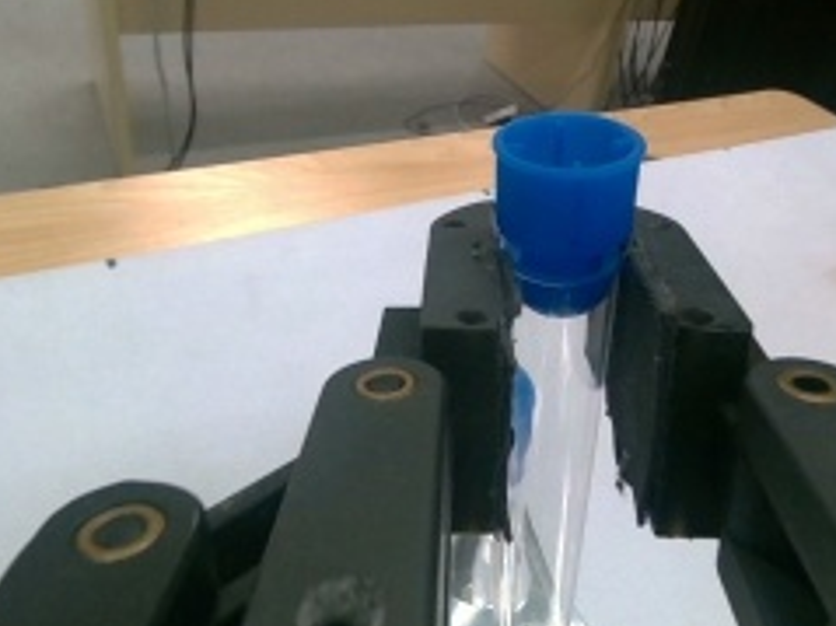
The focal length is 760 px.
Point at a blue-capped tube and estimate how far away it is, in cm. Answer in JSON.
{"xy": [557, 389], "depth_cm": 10.0}
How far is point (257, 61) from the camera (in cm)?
205.3
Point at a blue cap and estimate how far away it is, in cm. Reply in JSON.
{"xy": [550, 243], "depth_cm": 9.4}
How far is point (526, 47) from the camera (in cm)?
213.0
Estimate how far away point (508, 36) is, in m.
2.189
